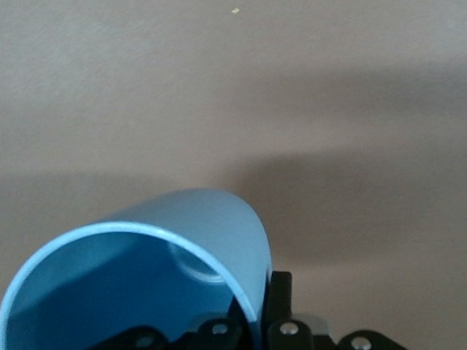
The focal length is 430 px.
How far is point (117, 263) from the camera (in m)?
0.18
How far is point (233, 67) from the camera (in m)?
0.27
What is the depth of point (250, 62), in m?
0.27
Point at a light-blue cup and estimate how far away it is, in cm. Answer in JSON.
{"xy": [166, 263], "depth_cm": 21.5}
